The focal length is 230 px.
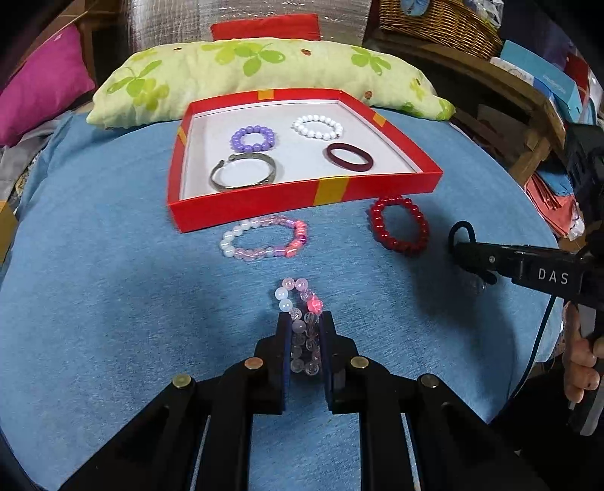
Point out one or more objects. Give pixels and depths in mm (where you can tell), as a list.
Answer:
- purple bead bracelet [253, 137]
- blue cloth [113, 302]: 124 mm
- white bead bracelet [317, 127]
- green-flowered pillow [264, 64]: 283 mm
- red box [302, 202]: 182 mm
- red bead bracelet [399, 226]

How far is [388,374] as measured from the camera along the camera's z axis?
0.07 meters

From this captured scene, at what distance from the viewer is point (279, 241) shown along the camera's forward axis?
168 millimetres

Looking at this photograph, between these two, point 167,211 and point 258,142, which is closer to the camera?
point 167,211

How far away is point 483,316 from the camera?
5.75 inches

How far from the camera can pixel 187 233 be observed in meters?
0.17

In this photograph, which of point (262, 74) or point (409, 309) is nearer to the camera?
point (409, 309)

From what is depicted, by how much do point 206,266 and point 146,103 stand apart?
332mm

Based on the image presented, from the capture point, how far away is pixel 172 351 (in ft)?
0.38

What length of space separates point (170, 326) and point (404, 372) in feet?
0.49

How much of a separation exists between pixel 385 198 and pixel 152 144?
1.025 feet

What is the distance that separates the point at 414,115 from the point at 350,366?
1.813 feet

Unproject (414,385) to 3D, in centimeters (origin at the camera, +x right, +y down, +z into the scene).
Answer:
(4.2, 4.7, 7.0)

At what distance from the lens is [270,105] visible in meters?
0.32

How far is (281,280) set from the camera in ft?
0.49

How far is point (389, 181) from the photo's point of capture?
0.625 feet

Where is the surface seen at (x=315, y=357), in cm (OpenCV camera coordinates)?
(0.7, 5.3, 11.8)

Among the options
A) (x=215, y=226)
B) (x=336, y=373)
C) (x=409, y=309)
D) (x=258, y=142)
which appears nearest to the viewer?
(x=336, y=373)
